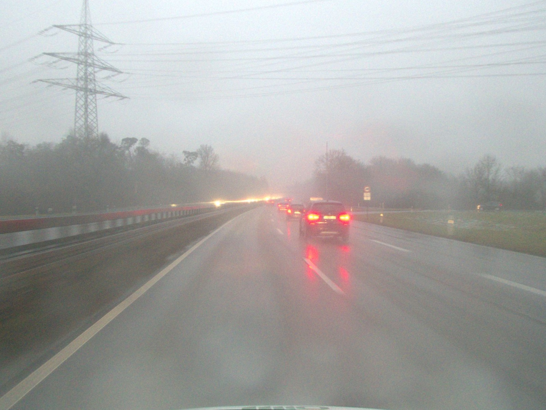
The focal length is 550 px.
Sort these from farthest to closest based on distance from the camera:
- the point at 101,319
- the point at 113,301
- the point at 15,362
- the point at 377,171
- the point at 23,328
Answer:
the point at 377,171 > the point at 113,301 > the point at 101,319 > the point at 23,328 > the point at 15,362

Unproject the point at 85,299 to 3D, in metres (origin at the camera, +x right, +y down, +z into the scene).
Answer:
(-2.91, 1.39, 8.46)

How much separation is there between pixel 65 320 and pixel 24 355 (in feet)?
5.28

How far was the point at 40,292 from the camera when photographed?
8920 mm

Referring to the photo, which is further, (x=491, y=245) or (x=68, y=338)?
(x=491, y=245)

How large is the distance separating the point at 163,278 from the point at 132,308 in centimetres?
296

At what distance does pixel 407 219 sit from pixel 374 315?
4608 cm

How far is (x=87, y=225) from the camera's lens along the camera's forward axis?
12.1 m

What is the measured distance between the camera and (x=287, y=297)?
356 inches

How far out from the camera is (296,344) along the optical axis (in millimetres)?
6218

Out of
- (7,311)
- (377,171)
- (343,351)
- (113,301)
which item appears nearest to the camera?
(343,351)

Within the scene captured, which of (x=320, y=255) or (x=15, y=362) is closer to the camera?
(x=15, y=362)

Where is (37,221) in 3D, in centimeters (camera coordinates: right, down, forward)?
(-367, 25, 851)

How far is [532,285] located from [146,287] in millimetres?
7523

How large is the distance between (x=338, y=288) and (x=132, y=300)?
3843mm

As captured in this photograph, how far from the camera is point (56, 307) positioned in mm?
7695

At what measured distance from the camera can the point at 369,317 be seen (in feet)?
24.5

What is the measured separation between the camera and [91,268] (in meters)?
12.3

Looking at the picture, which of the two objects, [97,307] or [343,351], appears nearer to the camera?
[343,351]

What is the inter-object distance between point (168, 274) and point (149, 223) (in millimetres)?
8804

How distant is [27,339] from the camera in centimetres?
594

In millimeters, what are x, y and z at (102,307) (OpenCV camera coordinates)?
(-2419, 1390, 7770)

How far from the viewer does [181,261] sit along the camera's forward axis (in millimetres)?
14232
